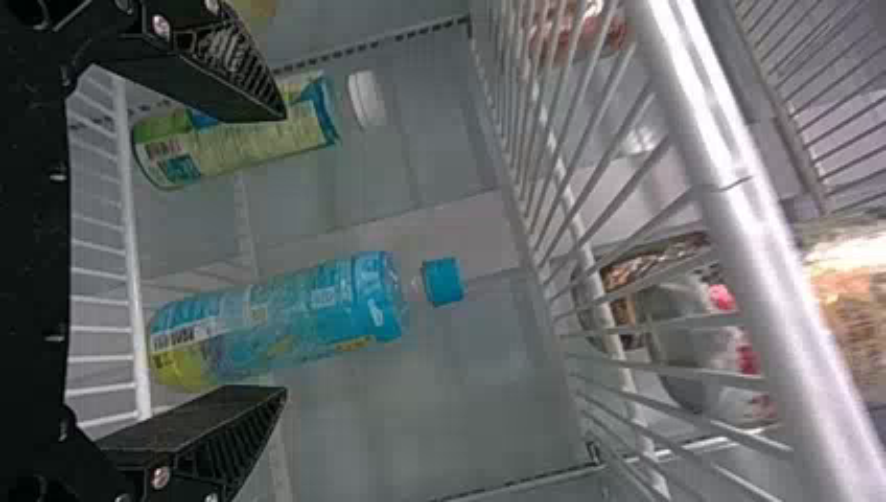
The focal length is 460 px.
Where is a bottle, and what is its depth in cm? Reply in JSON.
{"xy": [293, 318], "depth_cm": 27.9}
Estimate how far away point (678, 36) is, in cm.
11.1
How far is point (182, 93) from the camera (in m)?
0.143
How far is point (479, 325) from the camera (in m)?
0.462
